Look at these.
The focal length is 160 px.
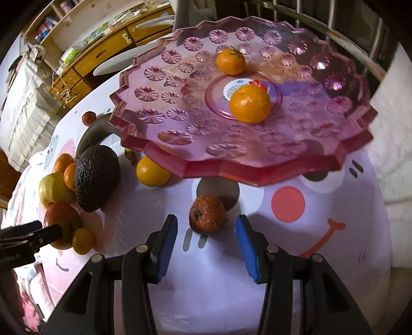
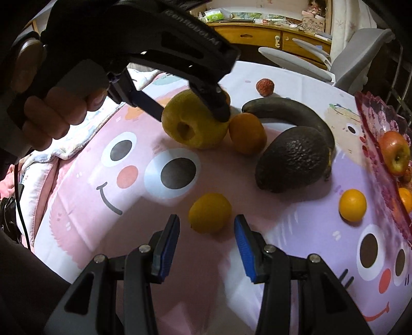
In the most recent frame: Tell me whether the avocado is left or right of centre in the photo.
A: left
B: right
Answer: B
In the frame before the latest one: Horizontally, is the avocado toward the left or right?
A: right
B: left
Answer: B
